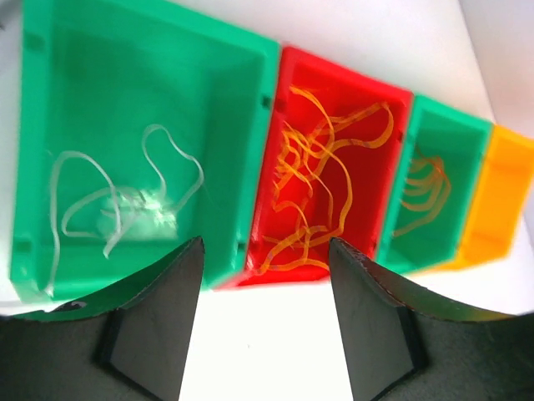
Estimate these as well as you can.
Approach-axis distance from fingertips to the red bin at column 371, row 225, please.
7.4 cm or so.
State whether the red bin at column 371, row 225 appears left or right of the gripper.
I'd say right.
